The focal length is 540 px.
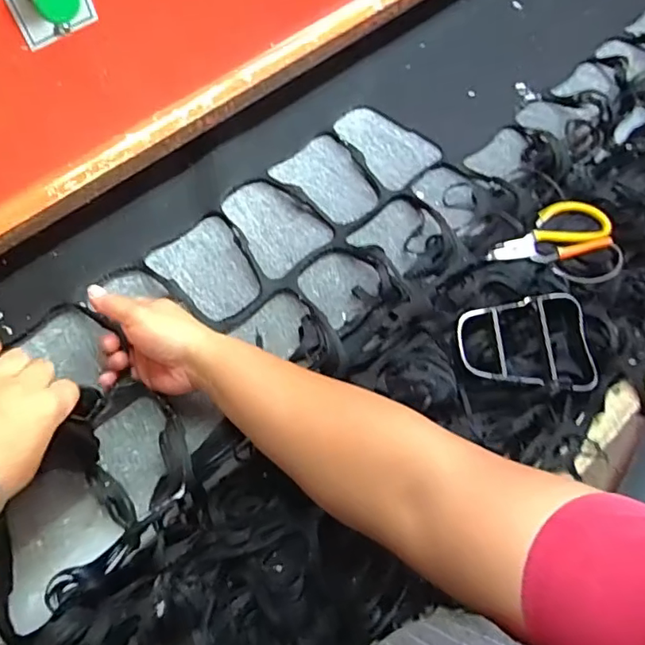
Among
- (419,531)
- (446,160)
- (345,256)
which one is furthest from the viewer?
(446,160)

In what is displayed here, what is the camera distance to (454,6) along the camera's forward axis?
0.741m

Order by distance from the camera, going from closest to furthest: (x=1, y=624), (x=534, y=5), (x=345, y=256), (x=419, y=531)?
(x=419, y=531)
(x=1, y=624)
(x=345, y=256)
(x=534, y=5)

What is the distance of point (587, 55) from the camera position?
28.61 inches

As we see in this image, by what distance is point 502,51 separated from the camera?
28.07 inches

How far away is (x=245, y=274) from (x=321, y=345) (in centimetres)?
12.3

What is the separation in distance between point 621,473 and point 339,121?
47.93 inches

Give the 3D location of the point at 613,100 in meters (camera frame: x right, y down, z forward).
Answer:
(0.365, -0.279, 0.679)

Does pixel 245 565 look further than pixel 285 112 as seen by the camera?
No

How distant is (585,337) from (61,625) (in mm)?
518

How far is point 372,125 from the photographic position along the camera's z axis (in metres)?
0.670

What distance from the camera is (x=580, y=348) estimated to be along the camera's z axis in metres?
0.535

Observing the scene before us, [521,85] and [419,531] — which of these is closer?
[419,531]

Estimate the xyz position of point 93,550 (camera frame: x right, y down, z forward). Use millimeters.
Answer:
(-193, 191, 455)

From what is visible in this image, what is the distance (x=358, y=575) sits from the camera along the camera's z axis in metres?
0.439

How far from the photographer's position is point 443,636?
11.18 inches

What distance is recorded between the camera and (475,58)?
0.704 m

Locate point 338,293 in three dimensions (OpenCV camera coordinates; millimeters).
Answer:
(17, -31, 577)

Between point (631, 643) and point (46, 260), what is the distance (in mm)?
570

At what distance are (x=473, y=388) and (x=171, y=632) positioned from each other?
1.112 feet

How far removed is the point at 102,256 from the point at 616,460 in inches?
53.12

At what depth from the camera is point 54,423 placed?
395mm

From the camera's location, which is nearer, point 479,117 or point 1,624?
point 1,624
